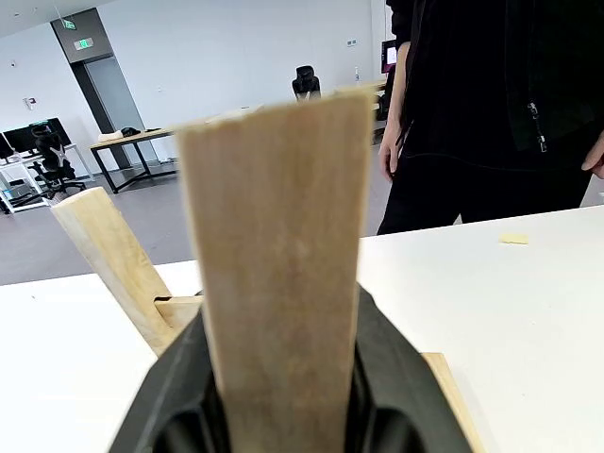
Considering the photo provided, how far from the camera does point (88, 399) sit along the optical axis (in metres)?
0.343

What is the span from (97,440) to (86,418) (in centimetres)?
3.8

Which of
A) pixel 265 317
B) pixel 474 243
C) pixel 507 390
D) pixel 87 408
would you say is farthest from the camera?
pixel 474 243

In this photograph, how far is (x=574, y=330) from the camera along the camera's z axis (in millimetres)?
291

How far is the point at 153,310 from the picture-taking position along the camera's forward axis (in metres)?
0.222

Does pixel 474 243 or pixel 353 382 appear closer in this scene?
pixel 353 382

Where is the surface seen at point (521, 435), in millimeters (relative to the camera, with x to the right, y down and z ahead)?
(182, 148, 229)

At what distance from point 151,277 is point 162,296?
1.8 cm

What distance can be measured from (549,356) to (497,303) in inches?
2.94

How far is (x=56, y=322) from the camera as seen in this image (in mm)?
484

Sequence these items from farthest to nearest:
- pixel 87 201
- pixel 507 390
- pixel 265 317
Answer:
1. pixel 507 390
2. pixel 87 201
3. pixel 265 317

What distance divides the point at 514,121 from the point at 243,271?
2.217 ft

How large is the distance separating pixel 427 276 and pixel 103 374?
449 mm

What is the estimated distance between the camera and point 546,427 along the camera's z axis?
229 millimetres

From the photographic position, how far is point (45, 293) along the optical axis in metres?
0.572

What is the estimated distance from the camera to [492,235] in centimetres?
44.3

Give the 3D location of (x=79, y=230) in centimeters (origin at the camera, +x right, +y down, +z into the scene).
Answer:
(-14.4, -1.5, 19.1)

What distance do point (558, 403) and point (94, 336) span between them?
1.846 ft

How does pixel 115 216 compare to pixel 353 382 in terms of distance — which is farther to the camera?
pixel 115 216

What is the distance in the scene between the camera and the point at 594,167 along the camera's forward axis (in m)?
0.544

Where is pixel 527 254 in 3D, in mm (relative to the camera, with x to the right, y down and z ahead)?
(318, 3, 395)

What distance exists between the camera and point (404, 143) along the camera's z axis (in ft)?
2.230
